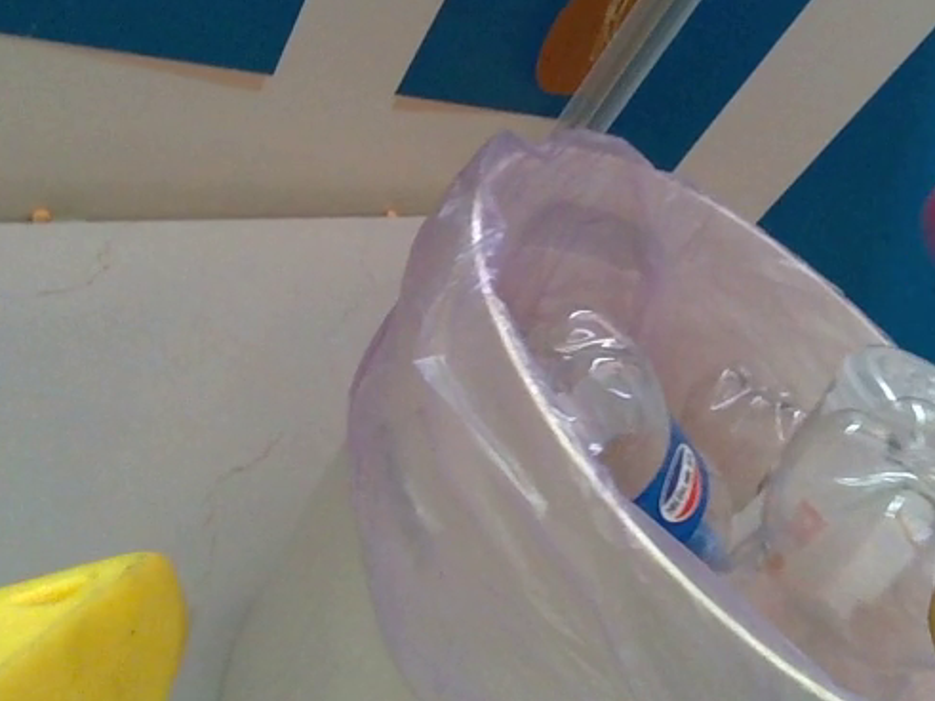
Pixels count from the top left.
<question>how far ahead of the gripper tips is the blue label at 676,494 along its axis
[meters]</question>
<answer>0.131</answer>
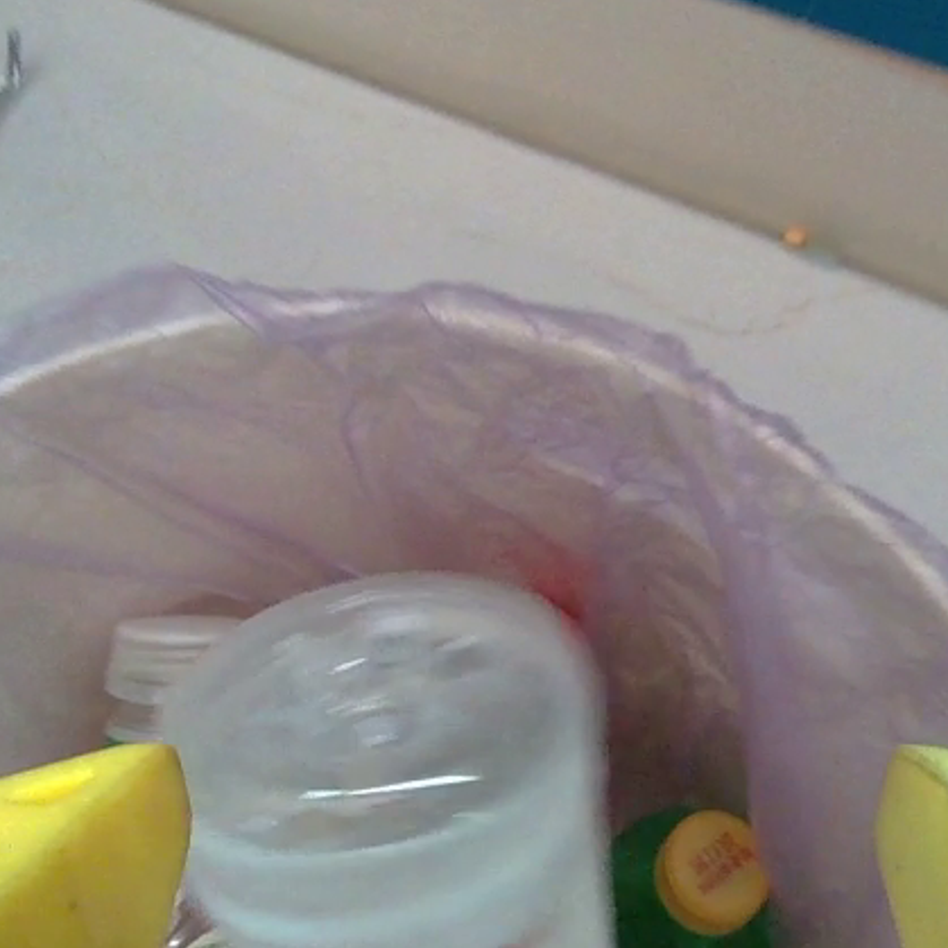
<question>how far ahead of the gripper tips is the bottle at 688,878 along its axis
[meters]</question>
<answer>0.102</answer>
